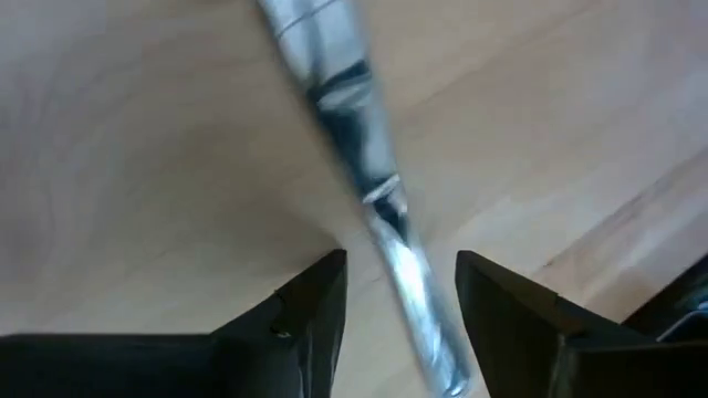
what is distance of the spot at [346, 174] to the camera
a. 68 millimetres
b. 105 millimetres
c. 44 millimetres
b
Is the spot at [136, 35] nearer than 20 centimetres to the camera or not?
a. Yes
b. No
a
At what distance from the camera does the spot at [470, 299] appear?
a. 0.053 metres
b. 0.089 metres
b
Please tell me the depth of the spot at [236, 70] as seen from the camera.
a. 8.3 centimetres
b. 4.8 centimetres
a
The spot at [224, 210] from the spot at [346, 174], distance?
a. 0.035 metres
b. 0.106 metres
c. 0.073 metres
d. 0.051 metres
a
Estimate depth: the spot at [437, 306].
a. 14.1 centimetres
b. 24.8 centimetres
a
